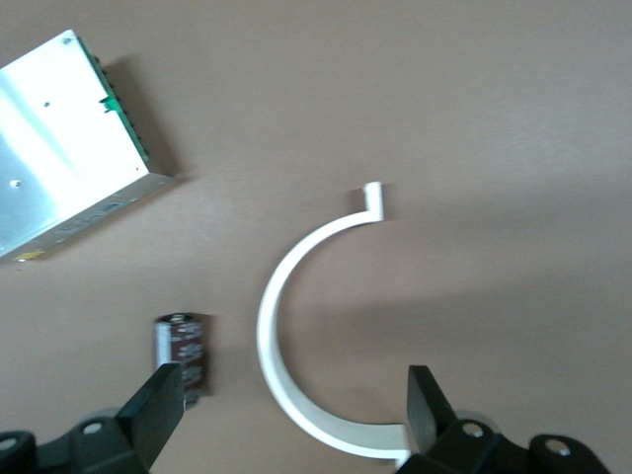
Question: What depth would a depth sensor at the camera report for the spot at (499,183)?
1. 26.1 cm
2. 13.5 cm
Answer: 1. 26.1 cm

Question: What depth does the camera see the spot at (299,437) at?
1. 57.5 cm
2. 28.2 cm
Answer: 2. 28.2 cm

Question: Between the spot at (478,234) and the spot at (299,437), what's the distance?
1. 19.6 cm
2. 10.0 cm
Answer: 1. 19.6 cm

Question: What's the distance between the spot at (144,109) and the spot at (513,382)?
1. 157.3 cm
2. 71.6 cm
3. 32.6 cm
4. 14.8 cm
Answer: 3. 32.6 cm

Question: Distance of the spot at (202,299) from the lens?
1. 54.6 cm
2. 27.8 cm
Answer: 2. 27.8 cm

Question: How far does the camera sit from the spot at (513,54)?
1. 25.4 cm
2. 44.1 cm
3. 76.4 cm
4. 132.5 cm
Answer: 1. 25.4 cm

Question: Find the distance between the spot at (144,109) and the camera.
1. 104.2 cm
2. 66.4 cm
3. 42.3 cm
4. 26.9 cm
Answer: 4. 26.9 cm

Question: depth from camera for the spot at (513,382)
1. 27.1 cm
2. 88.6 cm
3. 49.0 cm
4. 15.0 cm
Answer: 1. 27.1 cm

